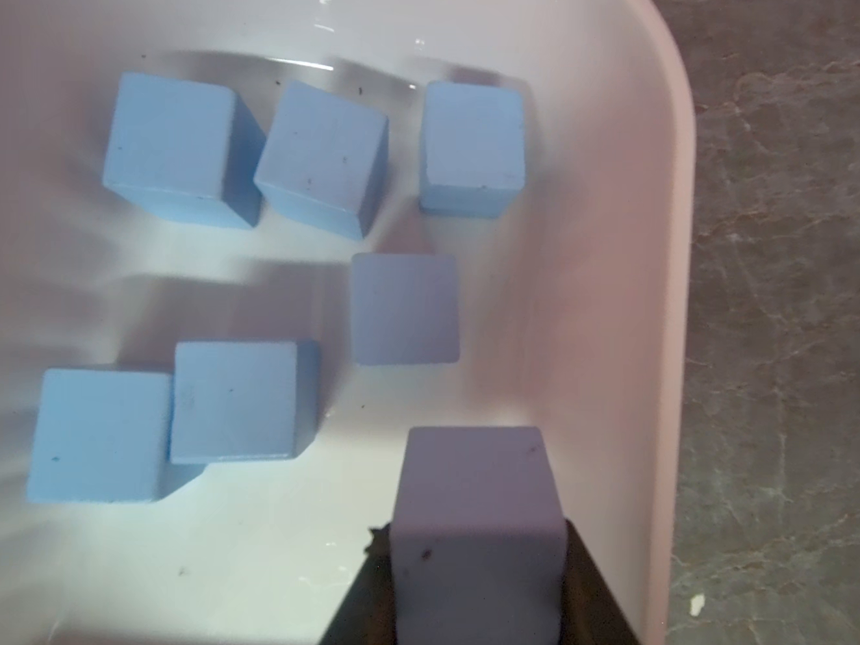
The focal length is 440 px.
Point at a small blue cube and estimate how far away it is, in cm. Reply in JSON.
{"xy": [474, 117], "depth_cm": 13.1}
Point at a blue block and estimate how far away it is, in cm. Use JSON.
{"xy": [184, 139], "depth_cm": 11.6}
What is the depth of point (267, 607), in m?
0.135
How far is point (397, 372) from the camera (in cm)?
14.9
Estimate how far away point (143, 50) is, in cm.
12.6
